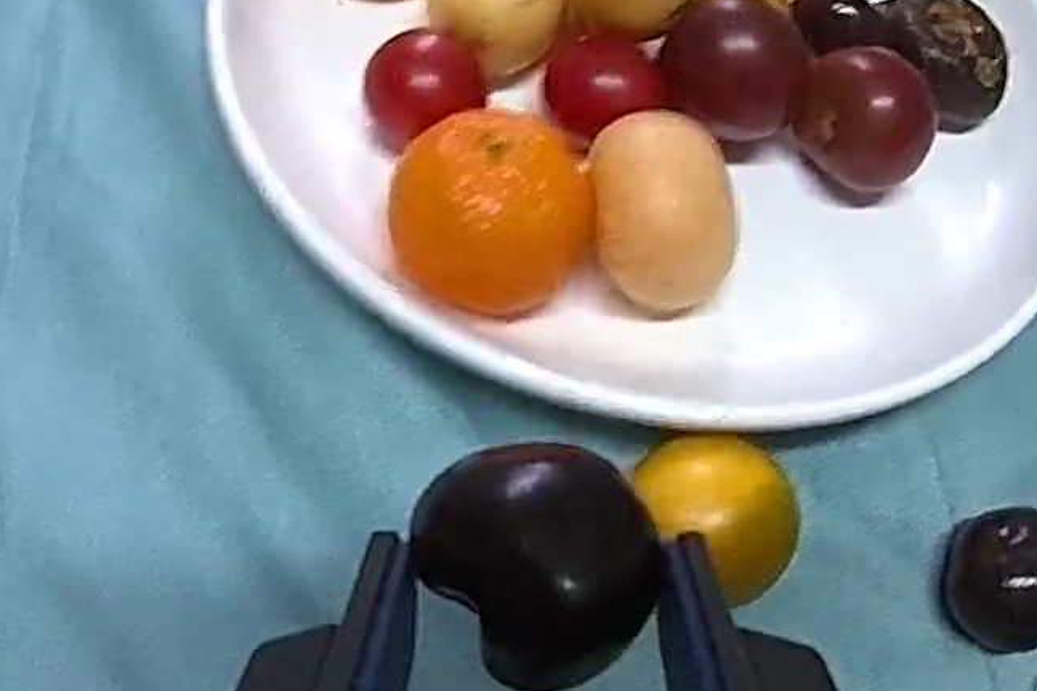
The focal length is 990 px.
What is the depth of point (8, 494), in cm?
19.7
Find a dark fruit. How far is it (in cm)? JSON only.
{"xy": [536, 531], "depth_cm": 11.2}
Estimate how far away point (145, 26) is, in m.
0.26
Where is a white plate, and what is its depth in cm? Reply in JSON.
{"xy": [848, 313], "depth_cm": 24.6}
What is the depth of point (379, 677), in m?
0.09
